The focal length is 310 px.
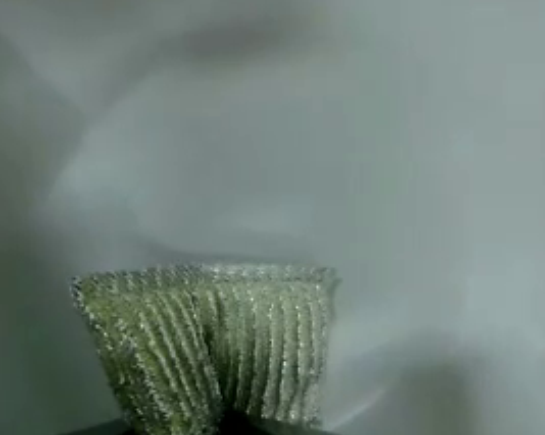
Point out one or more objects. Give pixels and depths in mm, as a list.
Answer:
- scrubber (219,333): 98 mm

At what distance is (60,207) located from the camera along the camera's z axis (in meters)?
0.10

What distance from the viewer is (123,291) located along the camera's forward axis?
88 millimetres

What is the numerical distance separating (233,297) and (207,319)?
0.01 metres

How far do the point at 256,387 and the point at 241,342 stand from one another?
18mm

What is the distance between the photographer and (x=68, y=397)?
94 mm

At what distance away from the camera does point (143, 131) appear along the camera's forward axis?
11.7 centimetres

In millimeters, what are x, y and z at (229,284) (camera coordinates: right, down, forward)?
(-14, 23, 104)

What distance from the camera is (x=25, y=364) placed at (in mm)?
91

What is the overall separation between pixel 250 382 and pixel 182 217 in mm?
67

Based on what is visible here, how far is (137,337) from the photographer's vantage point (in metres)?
0.08

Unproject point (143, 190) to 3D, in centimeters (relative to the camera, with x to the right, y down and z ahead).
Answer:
(-5.0, -1.1, 11.5)

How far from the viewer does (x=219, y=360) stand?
0.10 meters

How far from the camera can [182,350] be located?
0.09m
